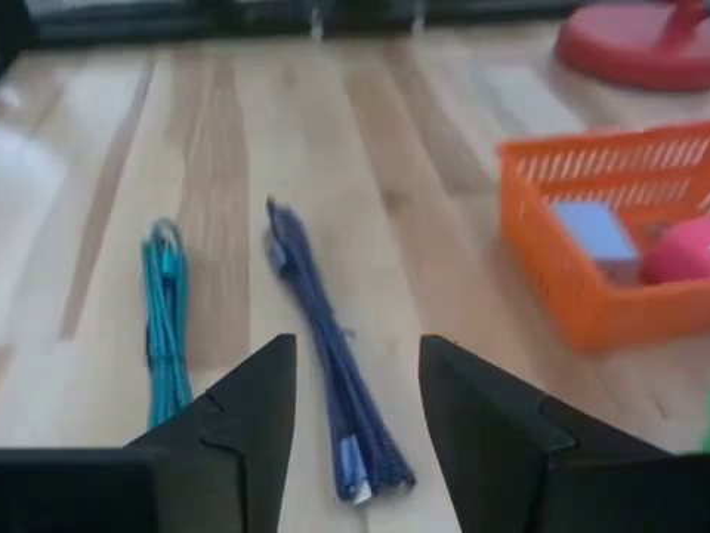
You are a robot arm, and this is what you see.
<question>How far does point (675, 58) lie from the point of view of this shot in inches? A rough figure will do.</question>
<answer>I'd estimate 17 inches.</answer>
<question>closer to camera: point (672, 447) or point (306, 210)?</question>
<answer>That's point (672, 447).</answer>
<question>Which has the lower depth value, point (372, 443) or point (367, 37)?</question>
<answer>Point (372, 443), it seems.</answer>
